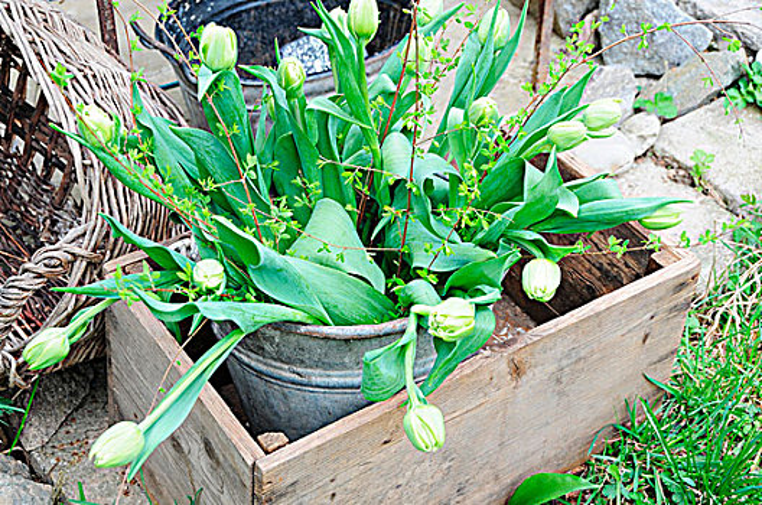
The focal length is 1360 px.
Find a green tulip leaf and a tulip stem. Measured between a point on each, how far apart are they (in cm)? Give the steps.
Green tulip leaf: at (225, 312), depth ~ 132.1 cm
Tulip stem: at (412, 361), depth ~ 129.9 cm
Difference in the image plane ~ 18.6 cm
Depth difference = 132.1 - 129.9 = 2.2 cm
Distance = sqrt(difference in the image plane**2 + depth difference**2) = sqrt(18.6**2 + 2.2**2) = 18.7 cm
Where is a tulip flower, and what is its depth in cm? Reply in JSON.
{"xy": [449, 318], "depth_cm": 128.3}
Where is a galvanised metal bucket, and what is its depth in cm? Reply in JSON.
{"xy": [308, 371], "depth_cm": 142.5}
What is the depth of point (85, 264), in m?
1.627
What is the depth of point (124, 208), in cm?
165.0
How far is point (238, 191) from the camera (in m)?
1.487
